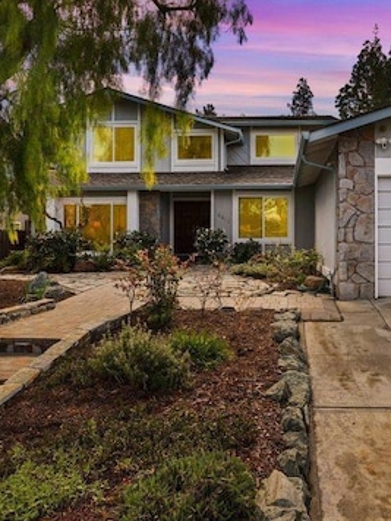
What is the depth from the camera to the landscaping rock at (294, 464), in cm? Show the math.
Edge pixels: (276, 462), (308, 462)
Physical size across the line of sight ≈ 17.6 cm
Size in pixels = 308 - 276 = 32 px
Focal length ≈ 500 px
Distance from the camera = focal length × physical size / size in pixels = 500 × 17.6 / 32 = 275.0 cm
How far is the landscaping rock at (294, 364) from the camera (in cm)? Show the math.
Edge pixels: (277, 365), (306, 364)
Physical size across the line of sight ≈ 26.4 cm
Size in pixels = √((306 - 277)² + (365 - 364)²) = 29 px
Distance from the camera = focal length × physical size / size in pixels = 500 × 26.4 / 29 = 455.2 cm
